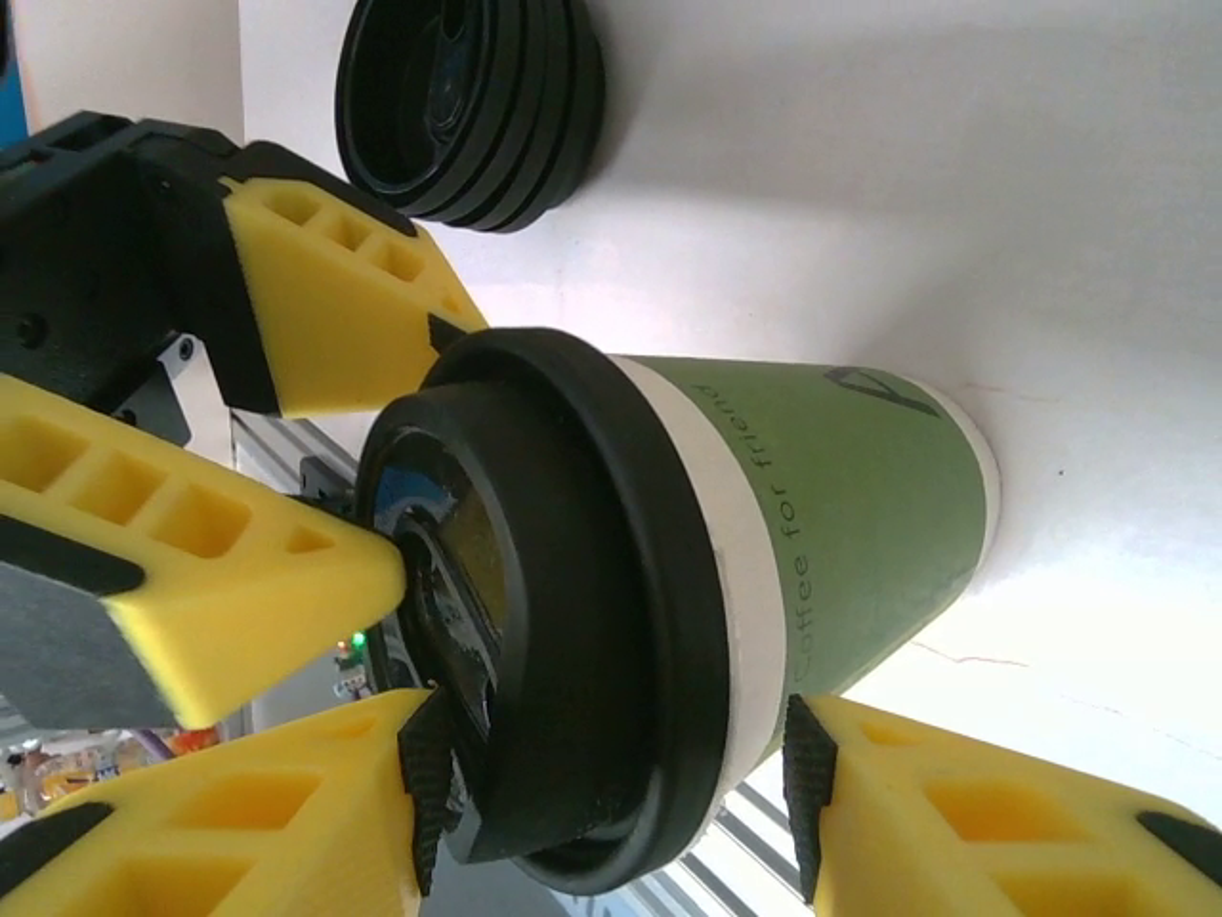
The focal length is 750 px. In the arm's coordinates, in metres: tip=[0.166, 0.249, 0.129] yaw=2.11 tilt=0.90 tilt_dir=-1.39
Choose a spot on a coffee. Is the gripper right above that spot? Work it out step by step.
Coffee: at (821, 516)
Spot straight below the gripper: (618, 726)
Gap right in the picture: about 0.004 m
Gap up in the picture: about 0.022 m
Picture right, in the arm's axes = (cos(yaw), sin(yaw)) = (cos(2.11), sin(2.11)) = (-0.513, 0.858)
Picture up, in the arm's axes = (-sin(yaw), cos(yaw)) = (-0.858, -0.513)
Move = gap right * picture right + gap up * picture up = 0.004 * (-0.513, 0.858) + 0.022 * (-0.858, -0.513) = (-0.021, -0.008) m
New position = tip + move = (0.166, 0.249) + (-0.021, -0.008) = (0.145, 0.241) m
Distance to move = sqrt((-0.021)^2 + (-0.008)^2) = 0.022 m
Lined up (within 0.02 m)? 0.022 >= 0.02, so no
